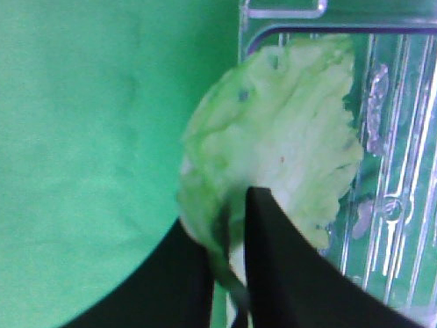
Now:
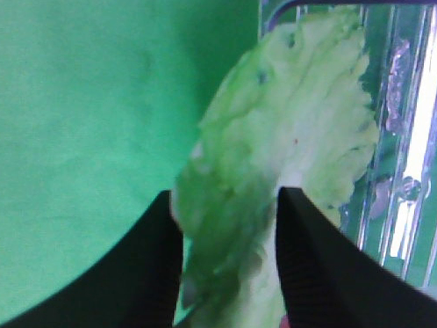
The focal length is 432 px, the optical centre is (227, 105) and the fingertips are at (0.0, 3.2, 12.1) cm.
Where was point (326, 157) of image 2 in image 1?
[314, 176]
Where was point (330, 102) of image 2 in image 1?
[317, 122]
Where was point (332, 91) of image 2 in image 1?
[319, 112]
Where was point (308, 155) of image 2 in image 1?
[296, 174]
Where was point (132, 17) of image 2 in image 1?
[117, 43]
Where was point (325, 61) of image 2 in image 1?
[314, 83]
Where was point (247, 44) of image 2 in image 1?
[229, 68]
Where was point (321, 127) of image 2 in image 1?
[309, 147]
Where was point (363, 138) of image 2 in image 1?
[348, 156]
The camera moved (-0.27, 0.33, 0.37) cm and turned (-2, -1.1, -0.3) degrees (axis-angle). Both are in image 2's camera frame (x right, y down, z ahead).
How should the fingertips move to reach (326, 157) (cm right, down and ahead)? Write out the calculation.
In image 1: (314, 176)
Lens distortion: small
Corrected for the turn = (314, 176) rotated by (2, 1.1, 0.3) degrees = (322, 161)
Shift in x = 322 - 326 = -4 px, too small to triangulate
Depth by eye: about 14.8 cm
Right of the camera = (x - centre x) * depth / focal length = (326 - 227) * 14.8 / 432 = 3.4 cm
Down from the camera = (y - centre y) * depth / focal length = (157 - 105) * 14.8 / 432 = 1.8 cm
Offset = (right, down, depth) - fingertips = (3.4, 1.8, 14.8) - (0.0, 3.2, 12.1) = (3.4, -1.4, 2.7) cm
Would closing now pinch that exact spot? no
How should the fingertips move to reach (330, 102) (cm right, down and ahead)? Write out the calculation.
In image 1: (317, 122)
Lens distortion: small
Corrected for the turn = (317, 122) rotated by (2, 1.1, 0.3) degrees = (326, 107)
Shift in y = 107 - 102 = 5 px, too small to triangulate
Depth by eye: about 13.7 cm
Right of the camera = (x - centre x) * depth / focal length = (330 - 227) * 13.7 / 432 = 3.3 cm
Down from the camera = (y - centre y) * depth / focal length = (102 - 105) * 13.7 / 432 = -0.1 cm
Offset = (right, down, depth) - fingertips = (3.3, -0.1, 13.7) - (0.0, 3.2, 12.1) = (3.3, -3.3, 1.6) cm
Would closing now pinch that exact spot? no
